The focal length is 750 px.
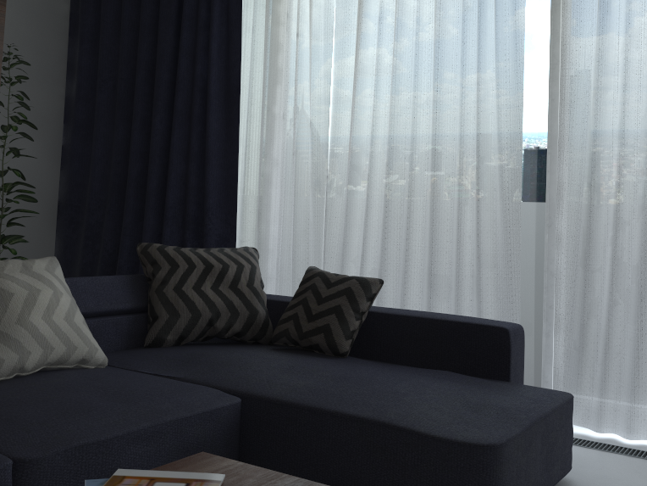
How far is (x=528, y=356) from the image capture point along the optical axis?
3631 mm

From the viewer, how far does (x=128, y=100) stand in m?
4.94

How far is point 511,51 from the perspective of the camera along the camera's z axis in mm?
3555

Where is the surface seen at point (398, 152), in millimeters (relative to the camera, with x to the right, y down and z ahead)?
(393, -475, 3887)

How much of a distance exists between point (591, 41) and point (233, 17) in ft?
7.00

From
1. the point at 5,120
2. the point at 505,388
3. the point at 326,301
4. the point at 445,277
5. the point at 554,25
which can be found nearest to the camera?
the point at 505,388

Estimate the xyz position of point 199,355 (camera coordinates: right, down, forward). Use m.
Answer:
(-0.48, 0.43, 2.97)

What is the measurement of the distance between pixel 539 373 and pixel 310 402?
1.60 metres

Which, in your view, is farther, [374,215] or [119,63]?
[119,63]

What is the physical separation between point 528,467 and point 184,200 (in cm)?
293

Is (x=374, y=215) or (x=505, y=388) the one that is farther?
(x=374, y=215)

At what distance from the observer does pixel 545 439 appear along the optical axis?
2.46 metres

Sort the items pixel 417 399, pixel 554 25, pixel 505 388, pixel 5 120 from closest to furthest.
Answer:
pixel 417 399 < pixel 505 388 < pixel 554 25 < pixel 5 120

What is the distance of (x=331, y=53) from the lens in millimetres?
4120

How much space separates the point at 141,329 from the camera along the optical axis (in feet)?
10.8

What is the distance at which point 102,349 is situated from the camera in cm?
311

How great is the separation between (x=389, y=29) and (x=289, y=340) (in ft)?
5.89

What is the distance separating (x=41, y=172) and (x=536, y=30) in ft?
11.2

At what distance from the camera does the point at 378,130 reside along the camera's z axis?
3967 mm

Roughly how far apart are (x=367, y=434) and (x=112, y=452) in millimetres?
727

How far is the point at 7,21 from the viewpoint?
486cm

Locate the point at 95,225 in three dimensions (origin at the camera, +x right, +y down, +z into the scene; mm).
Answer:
(-1534, -123, 5077)

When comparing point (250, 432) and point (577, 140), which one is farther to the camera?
point (577, 140)
